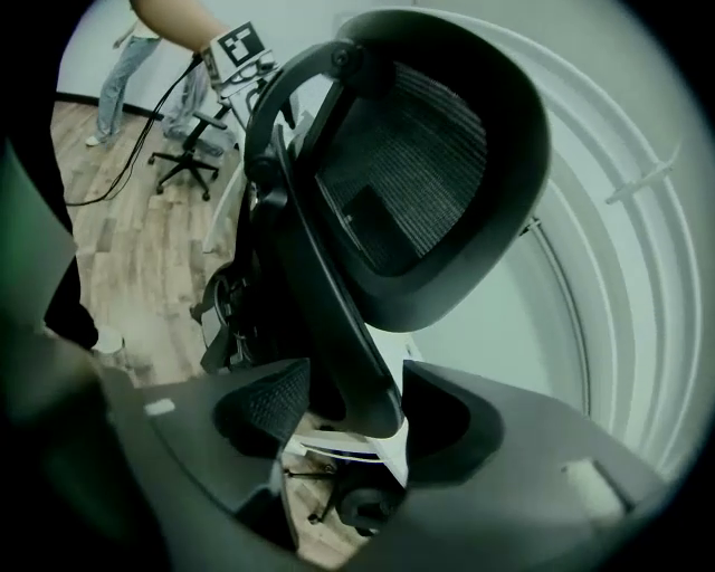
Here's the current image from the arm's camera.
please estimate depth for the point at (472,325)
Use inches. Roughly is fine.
That's 37 in.

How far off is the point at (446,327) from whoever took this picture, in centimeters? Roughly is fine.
Estimated at 101 cm.

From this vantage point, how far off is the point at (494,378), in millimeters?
Looks like 840 mm.

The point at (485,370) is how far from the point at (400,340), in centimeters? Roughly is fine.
About 72 cm, straight-line.

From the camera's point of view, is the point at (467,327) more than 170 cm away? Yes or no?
no

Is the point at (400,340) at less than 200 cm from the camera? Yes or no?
yes

